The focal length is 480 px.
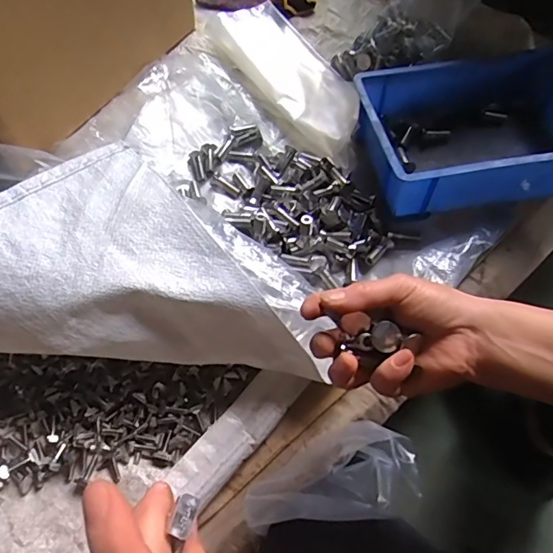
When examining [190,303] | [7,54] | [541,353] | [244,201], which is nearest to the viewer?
[541,353]

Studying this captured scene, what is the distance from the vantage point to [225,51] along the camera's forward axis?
621 mm

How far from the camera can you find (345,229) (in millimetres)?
518

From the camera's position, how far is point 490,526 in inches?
28.36

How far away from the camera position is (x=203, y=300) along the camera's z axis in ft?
1.277

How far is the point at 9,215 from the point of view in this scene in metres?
0.399

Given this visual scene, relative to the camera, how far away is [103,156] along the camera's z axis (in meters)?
0.442

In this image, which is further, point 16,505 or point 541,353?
point 16,505

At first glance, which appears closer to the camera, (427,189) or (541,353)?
(541,353)

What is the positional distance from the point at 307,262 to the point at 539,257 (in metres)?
0.267

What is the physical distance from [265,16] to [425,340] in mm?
515

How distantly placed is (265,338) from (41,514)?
241mm

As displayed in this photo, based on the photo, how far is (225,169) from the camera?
0.569m

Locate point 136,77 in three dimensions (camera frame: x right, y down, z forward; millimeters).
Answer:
(-179, -253, 584)

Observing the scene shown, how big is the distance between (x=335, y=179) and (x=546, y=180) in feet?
0.700

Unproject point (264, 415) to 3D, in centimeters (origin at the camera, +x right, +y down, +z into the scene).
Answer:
(-1.2, 12.7, 45.1)

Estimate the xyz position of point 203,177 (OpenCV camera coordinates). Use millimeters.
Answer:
(-87, -117, 555)

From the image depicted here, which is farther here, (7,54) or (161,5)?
(161,5)

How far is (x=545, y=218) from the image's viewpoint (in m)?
0.543

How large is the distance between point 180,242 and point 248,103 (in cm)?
28.1

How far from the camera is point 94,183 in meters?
0.422

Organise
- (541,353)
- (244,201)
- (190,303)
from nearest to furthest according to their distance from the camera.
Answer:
(541,353)
(190,303)
(244,201)

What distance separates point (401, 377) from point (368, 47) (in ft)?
1.467
